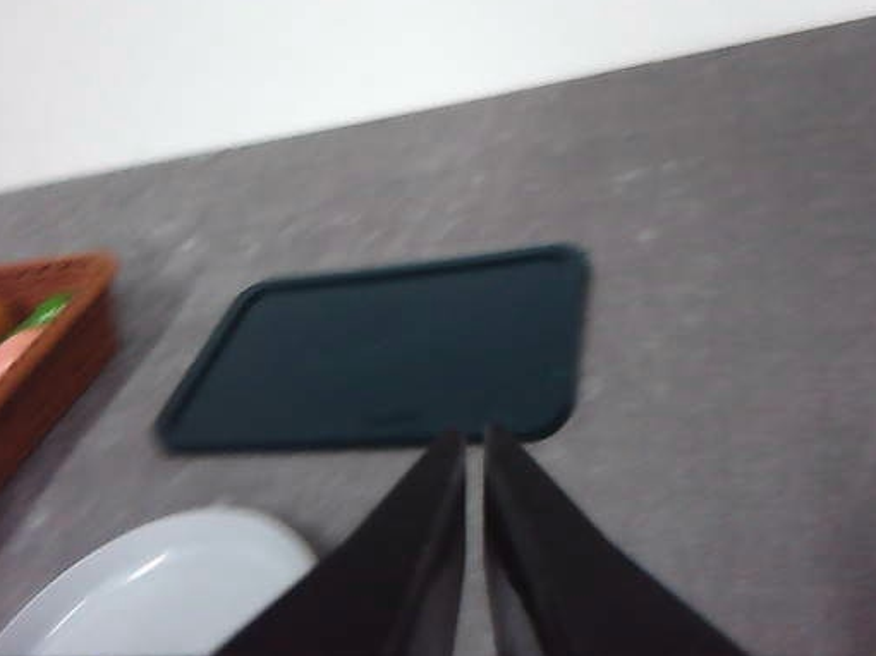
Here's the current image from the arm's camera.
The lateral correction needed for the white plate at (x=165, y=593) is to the left.
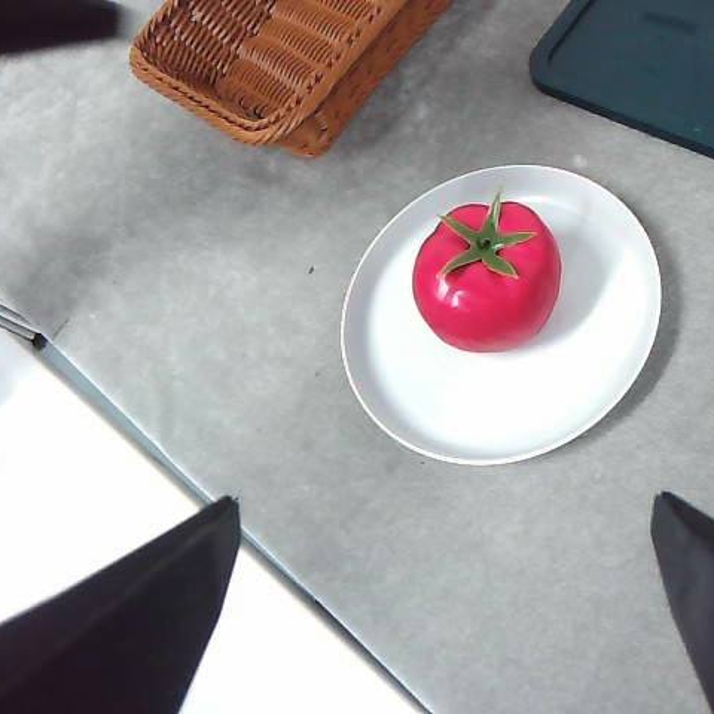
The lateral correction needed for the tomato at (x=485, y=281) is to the right.
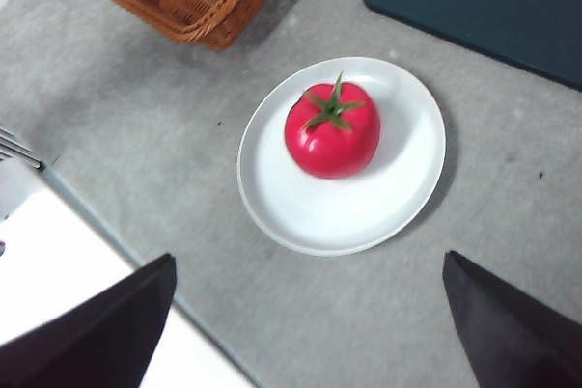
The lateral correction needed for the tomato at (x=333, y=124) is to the right.
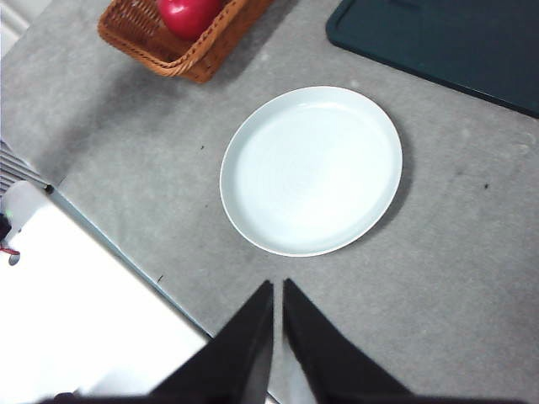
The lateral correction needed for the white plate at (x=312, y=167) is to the right.
